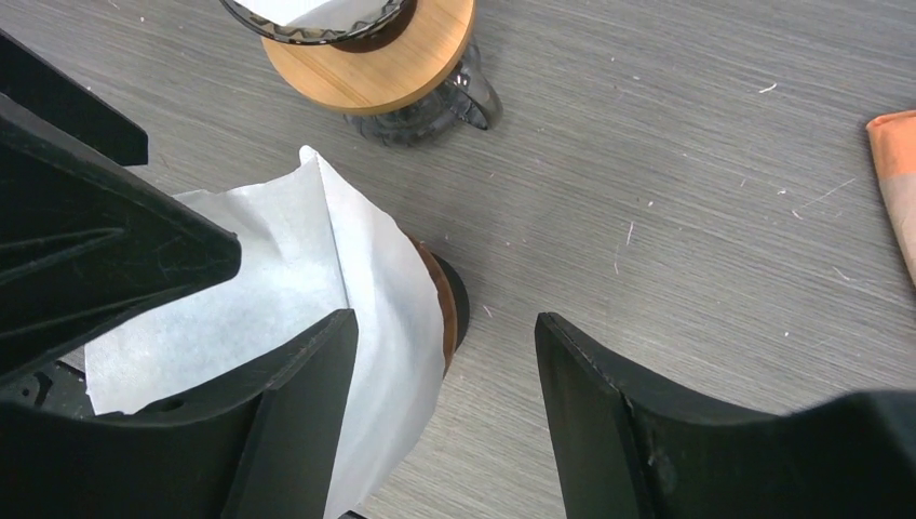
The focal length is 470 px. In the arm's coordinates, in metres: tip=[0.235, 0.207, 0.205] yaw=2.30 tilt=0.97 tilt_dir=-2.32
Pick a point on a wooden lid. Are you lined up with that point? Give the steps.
Wooden lid: pixel (371, 81)
Where the gripper would land if lowered straight down: (484, 315)
Error right in the image: about -0.050 m
Error up in the image: about 0.124 m
Image right, in the arm's axes = (cos(yaw), sin(yaw)) = (cos(2.30), sin(2.30)) = (-0.666, 0.746)
Image up, in the arm's axes = (-sin(yaw), cos(yaw)) = (-0.746, -0.666)
Move = error right * image right + error up * image up = -0.050 * (-0.666, 0.746) + 0.124 * (-0.746, -0.666) = (-0.059, -0.120) m
Goal = tip + move = (0.235, 0.207) + (-0.059, -0.120) = (0.176, 0.087) m
Distance to move = sqrt((-0.059)^2 + (-0.120)^2) = 0.134 m
Lined up (within 0.02 m)? 0.134 >= 0.02, so no
